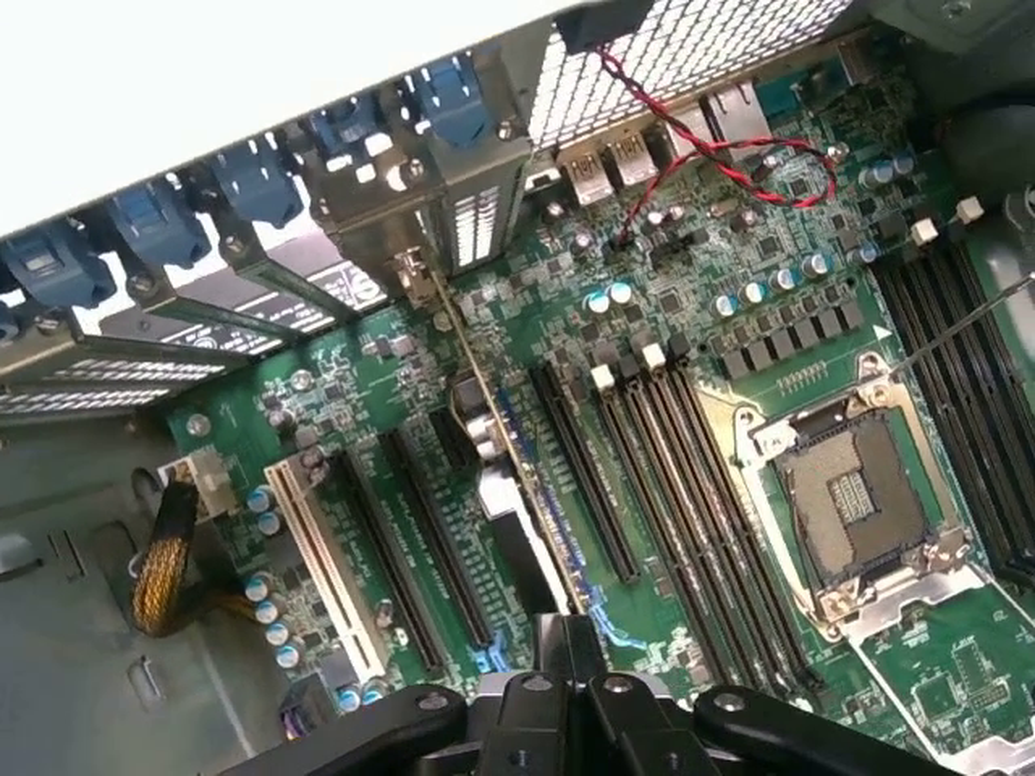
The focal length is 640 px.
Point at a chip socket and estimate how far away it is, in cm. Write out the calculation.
Location: (857, 501)
Edge pixels: (829, 432), (878, 566)
Span in the image = sqrt((878 - 829)^2 + (566 - 432)^2) = 143 px
Physical span ≈ 5.7 cm
Depth = focal length * physical span / span in the image = 640 * 5.7 / 143 = 25.5 cm
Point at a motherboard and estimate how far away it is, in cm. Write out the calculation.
Location: (659, 432)
Edge pixels: (323, 684), (1020, 367)
Span in the image = sqrt((1020 - 323)^2 + (684 - 367)^2) = 766 px
Physical span ≈ 30.3 cm
Depth = focal length * physical span / span in the image = 640 * 30.3 / 766 = 25.3 cm
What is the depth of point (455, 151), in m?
0.13
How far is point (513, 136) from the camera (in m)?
0.14
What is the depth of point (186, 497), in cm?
18.8
